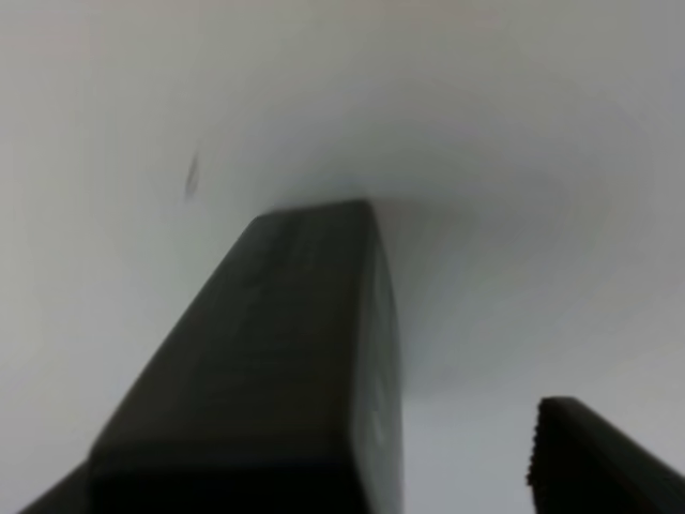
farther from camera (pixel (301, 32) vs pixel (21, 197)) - Pixel (21, 197)
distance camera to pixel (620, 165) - 6.2 inches
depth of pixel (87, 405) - 8.0 inches
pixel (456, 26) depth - 5.9 inches
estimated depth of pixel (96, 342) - 7.6 inches
